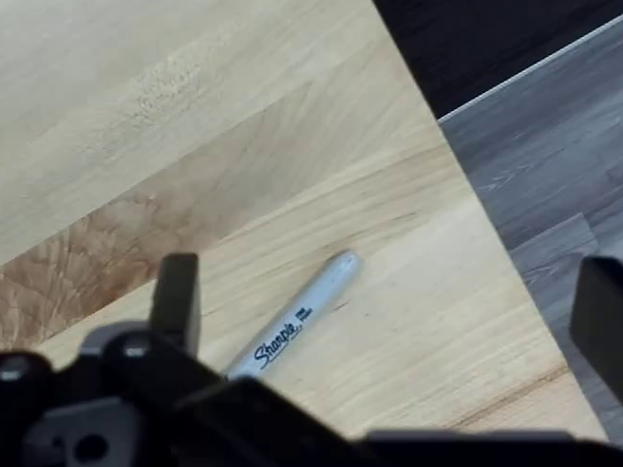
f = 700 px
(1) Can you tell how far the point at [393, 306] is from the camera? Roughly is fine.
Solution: about 0.35 m
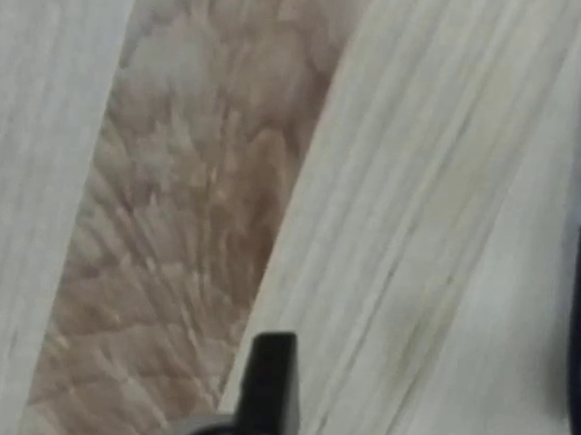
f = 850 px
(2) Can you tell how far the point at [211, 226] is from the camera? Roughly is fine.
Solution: about 0.19 m
